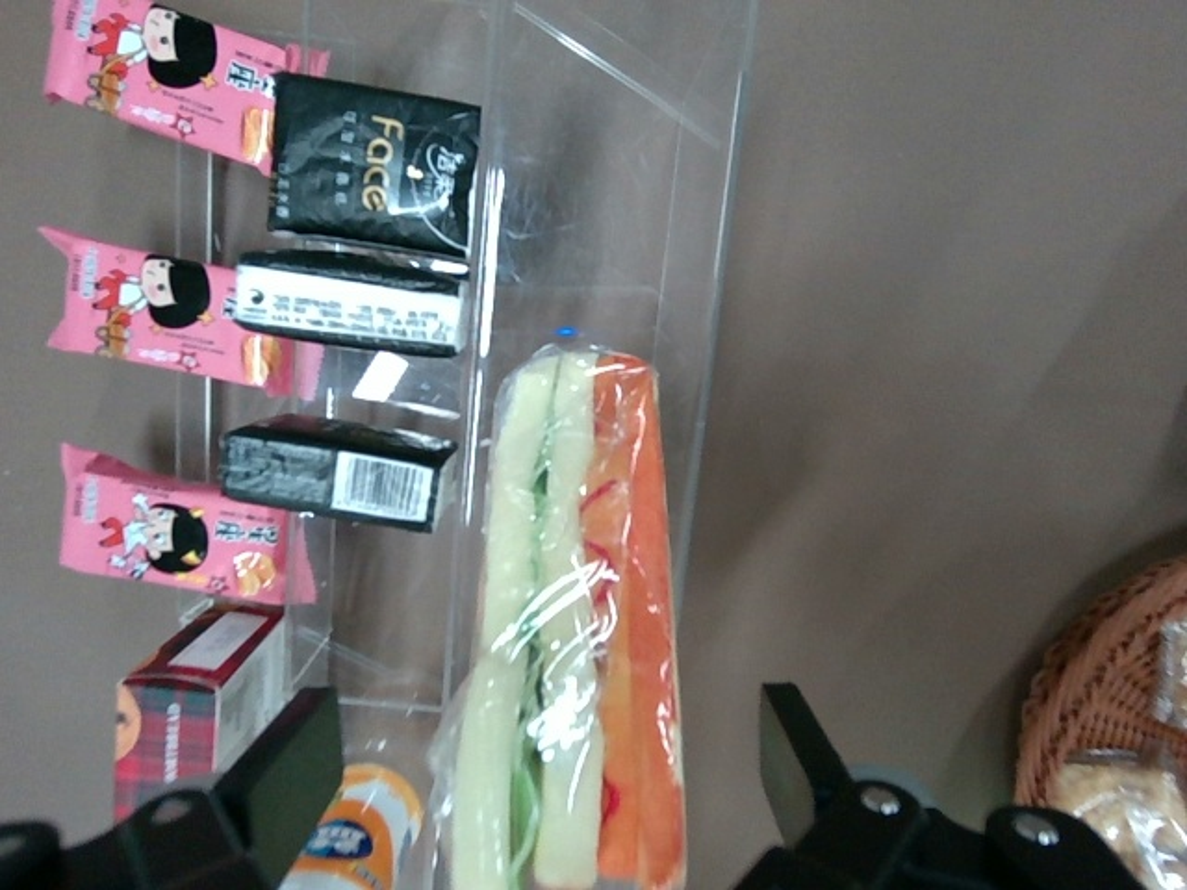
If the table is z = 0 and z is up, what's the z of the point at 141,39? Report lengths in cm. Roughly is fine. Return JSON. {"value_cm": 7}
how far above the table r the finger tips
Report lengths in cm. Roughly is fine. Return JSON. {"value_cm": 23}
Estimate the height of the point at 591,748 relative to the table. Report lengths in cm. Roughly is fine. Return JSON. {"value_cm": 24}
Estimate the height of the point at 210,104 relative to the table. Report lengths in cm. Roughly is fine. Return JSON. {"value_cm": 7}
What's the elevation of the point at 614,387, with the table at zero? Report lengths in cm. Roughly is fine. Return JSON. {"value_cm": 17}
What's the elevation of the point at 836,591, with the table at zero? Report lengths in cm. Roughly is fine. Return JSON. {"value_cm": 0}
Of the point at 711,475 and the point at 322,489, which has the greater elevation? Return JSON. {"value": "point at 322,489"}
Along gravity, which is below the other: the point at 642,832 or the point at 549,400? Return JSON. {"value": "point at 549,400"}
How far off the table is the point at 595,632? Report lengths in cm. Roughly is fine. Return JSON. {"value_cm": 22}
